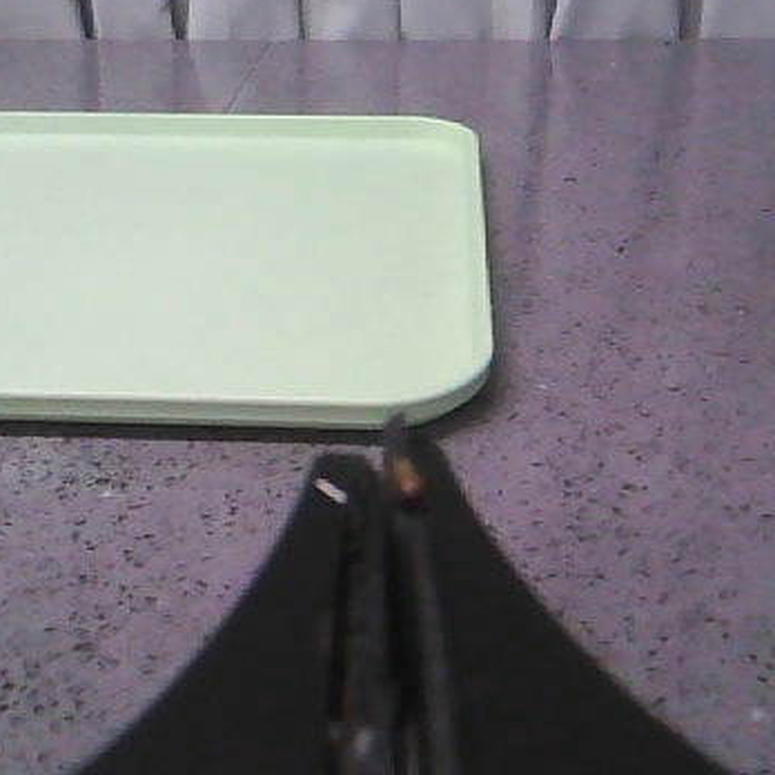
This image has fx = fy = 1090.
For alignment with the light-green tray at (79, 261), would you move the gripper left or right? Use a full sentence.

Measured against the claw, the light-green tray at (79, 261) lies left.

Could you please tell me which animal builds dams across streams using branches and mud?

The beaver

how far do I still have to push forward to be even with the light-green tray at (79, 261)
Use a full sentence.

The fingertips would draw level with the light-green tray at (79, 261) after a forward move of 0.278 m.

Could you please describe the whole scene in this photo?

A shallow item with rounded corners and a raised rim lies on a speckled surface, running off the left side of the view. The dark jaws of a gripper reach in from the bottom, and a pale, folded-looking backdrop runs along the top.

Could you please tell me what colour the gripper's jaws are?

Mostly black

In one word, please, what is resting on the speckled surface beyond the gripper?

Tray

